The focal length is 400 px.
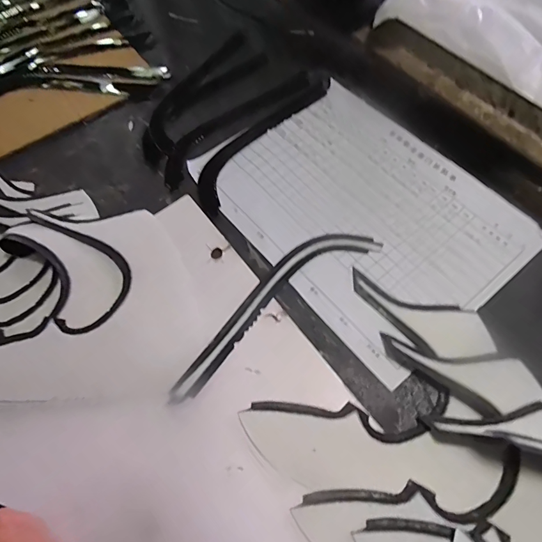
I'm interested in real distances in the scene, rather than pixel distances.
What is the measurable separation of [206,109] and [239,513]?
0.392 m

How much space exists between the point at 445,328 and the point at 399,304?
0.131ft

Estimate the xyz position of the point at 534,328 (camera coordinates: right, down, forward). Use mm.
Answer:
(215, 47, 329)

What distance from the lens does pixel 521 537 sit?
25.1cm

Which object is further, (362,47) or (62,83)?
(62,83)

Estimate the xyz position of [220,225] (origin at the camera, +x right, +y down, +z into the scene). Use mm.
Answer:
(-47, -43, 381)

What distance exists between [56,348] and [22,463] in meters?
0.084

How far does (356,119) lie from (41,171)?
1.128ft

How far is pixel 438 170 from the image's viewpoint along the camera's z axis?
1.320 feet

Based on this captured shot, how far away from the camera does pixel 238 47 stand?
1.641 ft

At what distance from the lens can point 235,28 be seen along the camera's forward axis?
51.6 cm

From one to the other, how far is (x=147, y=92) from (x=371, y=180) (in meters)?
0.278

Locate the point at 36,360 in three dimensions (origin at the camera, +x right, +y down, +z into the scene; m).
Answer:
(-0.186, 0.071, 0.320)

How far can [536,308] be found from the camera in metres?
0.338

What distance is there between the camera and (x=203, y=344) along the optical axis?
32.3 centimetres

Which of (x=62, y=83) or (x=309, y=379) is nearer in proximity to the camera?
(x=309, y=379)

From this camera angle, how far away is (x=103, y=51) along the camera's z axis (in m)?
0.510

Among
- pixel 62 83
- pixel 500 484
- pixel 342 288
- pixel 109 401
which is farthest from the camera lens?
pixel 62 83

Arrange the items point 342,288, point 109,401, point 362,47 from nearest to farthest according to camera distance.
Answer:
point 109,401 < point 342,288 < point 362,47

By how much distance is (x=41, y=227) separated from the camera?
36.6 centimetres

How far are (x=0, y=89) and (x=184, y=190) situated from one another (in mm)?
284

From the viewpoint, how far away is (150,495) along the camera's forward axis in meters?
0.282

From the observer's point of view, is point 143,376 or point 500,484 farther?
point 143,376
